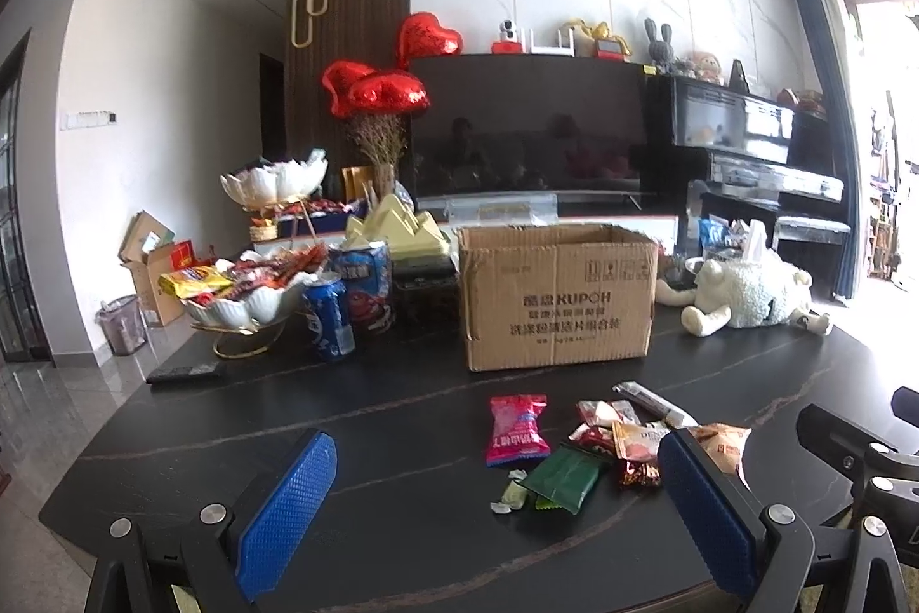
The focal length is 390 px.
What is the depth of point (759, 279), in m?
0.528
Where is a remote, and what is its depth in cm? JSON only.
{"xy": [185, 373], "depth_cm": 44.0}
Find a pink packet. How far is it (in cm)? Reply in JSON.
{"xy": [518, 429], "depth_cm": 34.6}
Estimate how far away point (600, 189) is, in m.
1.876
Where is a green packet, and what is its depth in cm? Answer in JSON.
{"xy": [565, 478], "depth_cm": 28.6}
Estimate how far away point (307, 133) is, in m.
1.652
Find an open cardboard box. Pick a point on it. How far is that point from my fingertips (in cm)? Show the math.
Where the fingertips would meet: at (495, 422), depth: about 13.1 cm
Open cardboard box: at (557, 296), depth: about 43.5 cm
Forward = object depth - fingertip depth = 43.5 - 13.1 = 30.4 cm
Right of the fingertips: about 6.9 cm
Down from the fingertips: about -6.2 cm
Distance = sqrt(forward^2 + right^2 + down^2) = sqrt(30.4^2 + 6.9^2 + (-6.2)^2) = 31.8 cm
